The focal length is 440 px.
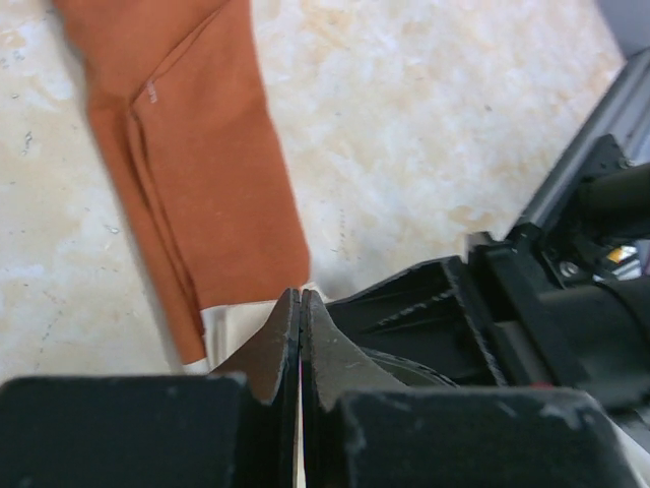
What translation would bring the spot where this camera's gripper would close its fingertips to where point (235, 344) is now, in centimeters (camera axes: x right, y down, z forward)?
(-3.5, 2.9, 6.1)

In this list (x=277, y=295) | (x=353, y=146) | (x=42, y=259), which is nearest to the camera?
(x=42, y=259)

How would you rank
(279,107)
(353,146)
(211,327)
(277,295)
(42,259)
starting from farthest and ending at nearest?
(353,146) → (279,107) → (277,295) → (211,327) → (42,259)

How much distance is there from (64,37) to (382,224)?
0.204 meters

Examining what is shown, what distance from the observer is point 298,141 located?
265 millimetres

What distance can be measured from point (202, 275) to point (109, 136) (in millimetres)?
80

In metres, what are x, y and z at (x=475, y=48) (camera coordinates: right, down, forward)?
(0.128, -0.167, 0.380)

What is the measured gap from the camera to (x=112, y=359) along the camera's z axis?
0.191 metres

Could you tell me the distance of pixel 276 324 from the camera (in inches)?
4.30

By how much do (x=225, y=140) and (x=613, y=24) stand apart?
0.562 meters

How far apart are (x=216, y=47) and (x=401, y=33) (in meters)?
0.160

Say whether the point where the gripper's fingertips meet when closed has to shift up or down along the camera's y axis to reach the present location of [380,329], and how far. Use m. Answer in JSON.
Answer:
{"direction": "down", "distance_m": 0.022}

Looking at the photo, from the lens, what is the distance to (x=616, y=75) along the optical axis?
541 mm

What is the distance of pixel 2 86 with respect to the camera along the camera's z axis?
0.183 metres

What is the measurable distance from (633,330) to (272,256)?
0.162m

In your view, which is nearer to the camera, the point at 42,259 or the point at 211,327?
the point at 42,259

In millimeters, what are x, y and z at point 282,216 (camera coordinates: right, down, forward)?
(-24, -15, 241)

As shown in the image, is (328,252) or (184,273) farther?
(328,252)

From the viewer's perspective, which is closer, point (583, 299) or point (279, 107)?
point (583, 299)

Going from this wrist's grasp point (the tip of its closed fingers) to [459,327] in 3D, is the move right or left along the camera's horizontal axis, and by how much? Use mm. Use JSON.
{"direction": "right", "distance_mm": 69}

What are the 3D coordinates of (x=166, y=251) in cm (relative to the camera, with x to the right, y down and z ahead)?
(-7.7, 0.4, 20.9)

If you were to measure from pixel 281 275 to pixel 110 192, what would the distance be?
0.095 meters

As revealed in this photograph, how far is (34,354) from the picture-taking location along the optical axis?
17.5 centimetres

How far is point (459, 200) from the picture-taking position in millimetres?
337

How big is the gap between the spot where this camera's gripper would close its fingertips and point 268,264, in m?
0.089

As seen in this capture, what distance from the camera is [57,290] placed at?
0.184m

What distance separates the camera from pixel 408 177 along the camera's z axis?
12.29 inches
